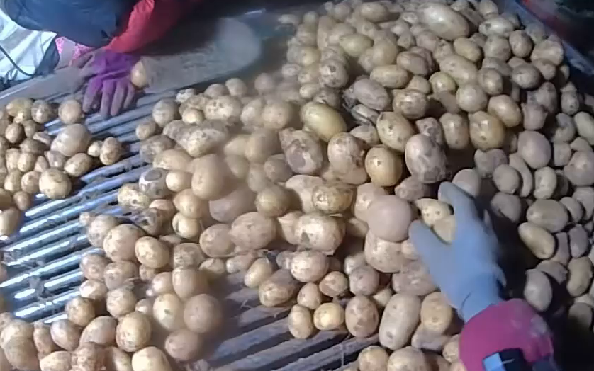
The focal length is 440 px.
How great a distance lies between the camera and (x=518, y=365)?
33.4 cm

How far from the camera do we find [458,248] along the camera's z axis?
44.5 centimetres

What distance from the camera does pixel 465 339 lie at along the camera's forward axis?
39.2 cm

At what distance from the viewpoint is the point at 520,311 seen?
0.358 metres

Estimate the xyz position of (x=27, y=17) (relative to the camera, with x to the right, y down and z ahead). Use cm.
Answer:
(-47.8, -33.3, 65.2)

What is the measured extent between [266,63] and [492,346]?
67.1cm

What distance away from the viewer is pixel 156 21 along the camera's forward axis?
2.375 ft

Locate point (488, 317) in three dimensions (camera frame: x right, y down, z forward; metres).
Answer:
(0.185, 0.119, 0.375)

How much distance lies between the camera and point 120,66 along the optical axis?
0.812 meters

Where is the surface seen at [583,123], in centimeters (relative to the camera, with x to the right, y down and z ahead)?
(50.0, -12.6, 63.9)

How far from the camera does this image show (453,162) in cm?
57.0

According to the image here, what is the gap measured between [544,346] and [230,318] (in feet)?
1.248

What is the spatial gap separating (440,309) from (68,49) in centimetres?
80.7

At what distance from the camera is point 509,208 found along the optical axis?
0.543 meters

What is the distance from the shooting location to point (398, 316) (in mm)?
521
